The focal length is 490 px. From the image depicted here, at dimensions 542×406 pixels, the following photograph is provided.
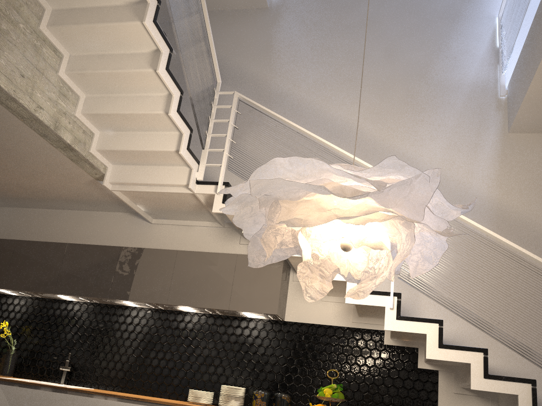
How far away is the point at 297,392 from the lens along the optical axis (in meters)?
4.26

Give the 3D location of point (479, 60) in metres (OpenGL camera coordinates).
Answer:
(2.19, 1.49, -5.19)

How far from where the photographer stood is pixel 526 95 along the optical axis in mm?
4238

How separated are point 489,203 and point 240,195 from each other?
11.2ft

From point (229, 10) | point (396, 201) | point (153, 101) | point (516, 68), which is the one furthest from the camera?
point (229, 10)

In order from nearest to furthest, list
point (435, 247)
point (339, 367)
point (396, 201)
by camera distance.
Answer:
1. point (396, 201)
2. point (435, 247)
3. point (339, 367)

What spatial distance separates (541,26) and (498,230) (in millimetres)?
1734

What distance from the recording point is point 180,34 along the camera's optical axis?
12.4ft

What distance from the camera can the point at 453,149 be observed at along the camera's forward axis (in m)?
4.86

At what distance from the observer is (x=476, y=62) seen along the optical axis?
5.19 m

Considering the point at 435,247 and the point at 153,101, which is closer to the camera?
the point at 435,247

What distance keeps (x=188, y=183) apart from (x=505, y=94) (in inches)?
129

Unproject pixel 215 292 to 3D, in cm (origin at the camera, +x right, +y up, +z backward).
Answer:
(-51, -81, -443)

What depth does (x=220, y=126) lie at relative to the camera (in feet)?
18.3

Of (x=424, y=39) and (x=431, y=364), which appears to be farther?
(x=424, y=39)

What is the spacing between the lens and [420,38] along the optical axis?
5447 millimetres

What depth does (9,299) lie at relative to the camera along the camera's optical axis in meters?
5.26

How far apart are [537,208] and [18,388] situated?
4.90 m

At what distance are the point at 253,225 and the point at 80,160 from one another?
8.26 ft

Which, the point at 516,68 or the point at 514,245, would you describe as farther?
the point at 516,68

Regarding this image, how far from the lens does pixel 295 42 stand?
19.0 ft

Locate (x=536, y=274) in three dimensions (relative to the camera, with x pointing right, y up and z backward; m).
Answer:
(1.84, -0.50, -3.36)

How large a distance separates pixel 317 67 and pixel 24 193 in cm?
348
